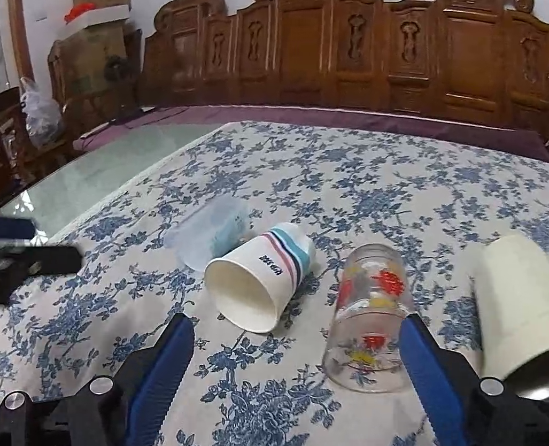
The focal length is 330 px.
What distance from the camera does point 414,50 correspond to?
3.488ft

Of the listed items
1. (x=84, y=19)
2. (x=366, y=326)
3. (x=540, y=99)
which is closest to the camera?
(x=366, y=326)

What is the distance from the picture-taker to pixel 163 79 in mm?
1733

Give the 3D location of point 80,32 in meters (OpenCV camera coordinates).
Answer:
(-1.150, -1.111, 1.440)

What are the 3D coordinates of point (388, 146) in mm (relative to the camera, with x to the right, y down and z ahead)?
(210, -143, 574)

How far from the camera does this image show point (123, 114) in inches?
67.11

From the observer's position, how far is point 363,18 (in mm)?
1116

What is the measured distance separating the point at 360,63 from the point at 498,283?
1.222 meters

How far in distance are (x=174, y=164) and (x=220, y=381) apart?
471 millimetres

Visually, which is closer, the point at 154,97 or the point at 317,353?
the point at 317,353

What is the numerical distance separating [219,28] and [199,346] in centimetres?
163.2

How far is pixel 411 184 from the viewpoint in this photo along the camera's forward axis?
1.461 ft

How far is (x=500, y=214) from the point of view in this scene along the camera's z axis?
1.186 feet

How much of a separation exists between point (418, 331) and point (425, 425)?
133mm

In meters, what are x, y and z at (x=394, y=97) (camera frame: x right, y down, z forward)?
(0.461, -0.496, 1.158)

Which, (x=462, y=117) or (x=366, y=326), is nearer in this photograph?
(x=366, y=326)

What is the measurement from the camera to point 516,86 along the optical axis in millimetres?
895

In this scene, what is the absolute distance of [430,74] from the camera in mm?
1061

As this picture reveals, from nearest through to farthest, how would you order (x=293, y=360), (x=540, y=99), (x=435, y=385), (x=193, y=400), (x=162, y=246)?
(x=435, y=385)
(x=193, y=400)
(x=293, y=360)
(x=162, y=246)
(x=540, y=99)

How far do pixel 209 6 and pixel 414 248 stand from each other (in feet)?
5.501

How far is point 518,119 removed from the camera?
3.033 ft

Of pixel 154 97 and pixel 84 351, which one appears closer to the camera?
pixel 84 351

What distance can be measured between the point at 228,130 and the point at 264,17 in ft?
3.090
